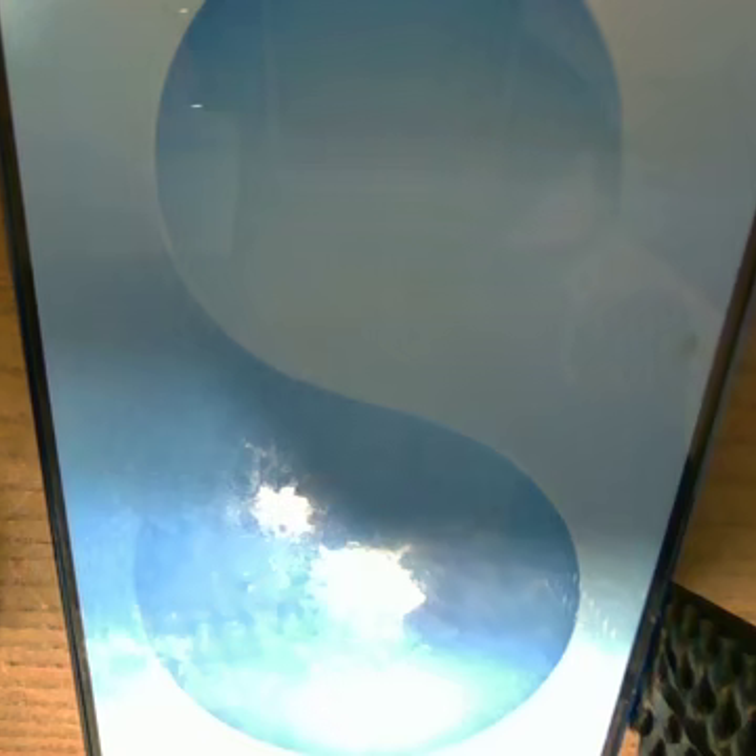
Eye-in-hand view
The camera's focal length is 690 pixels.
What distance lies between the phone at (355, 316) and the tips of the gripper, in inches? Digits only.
2

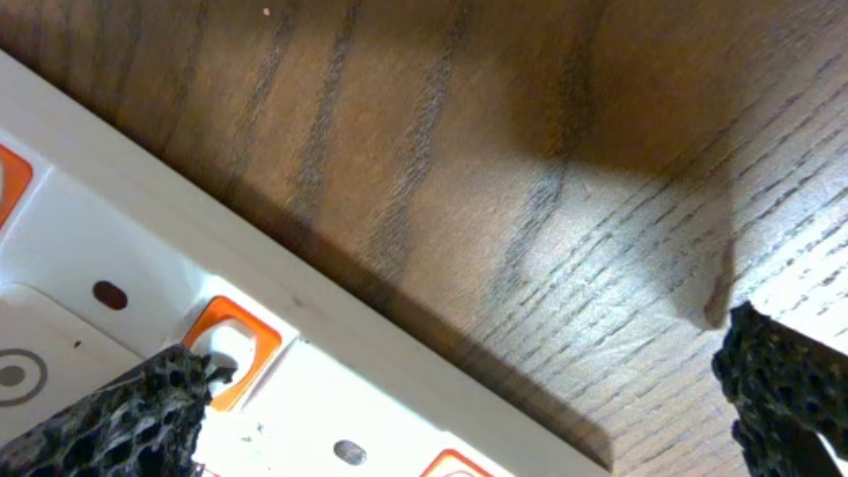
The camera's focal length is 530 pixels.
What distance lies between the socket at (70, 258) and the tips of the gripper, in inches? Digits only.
3

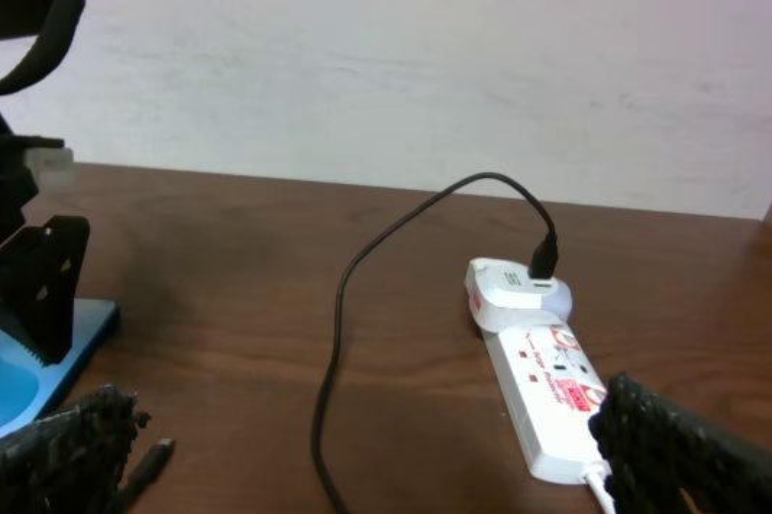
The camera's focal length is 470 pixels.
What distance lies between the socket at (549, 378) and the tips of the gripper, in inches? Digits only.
10

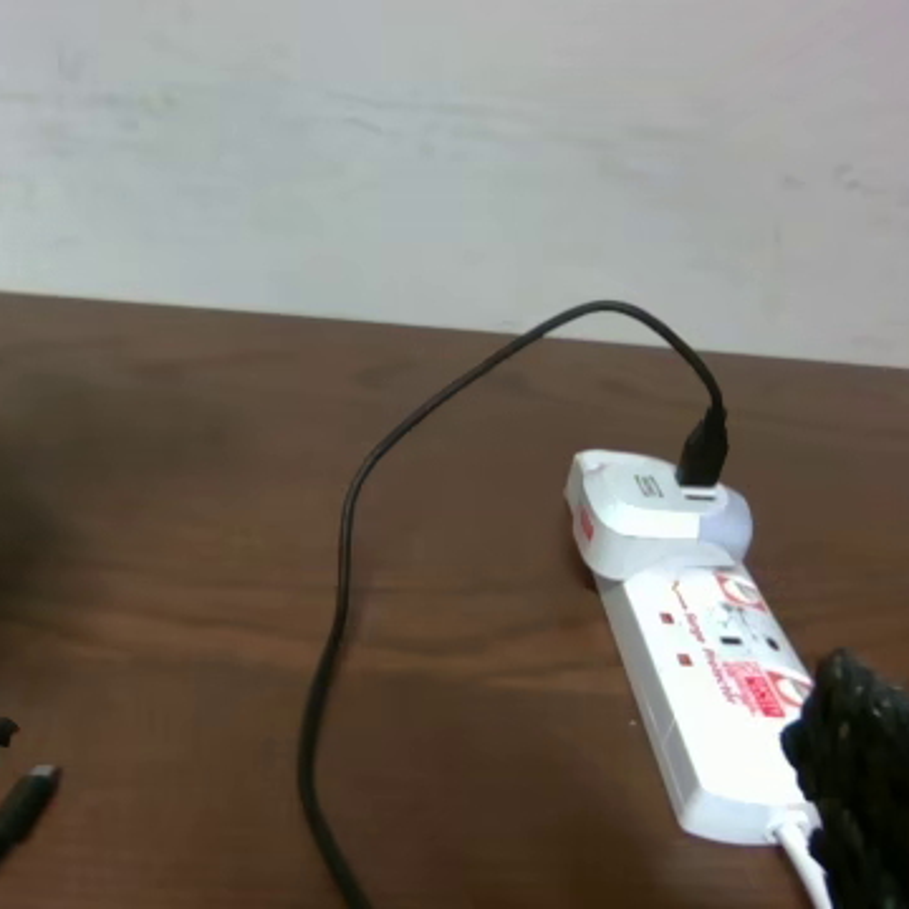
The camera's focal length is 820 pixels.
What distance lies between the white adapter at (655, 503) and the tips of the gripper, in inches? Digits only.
11

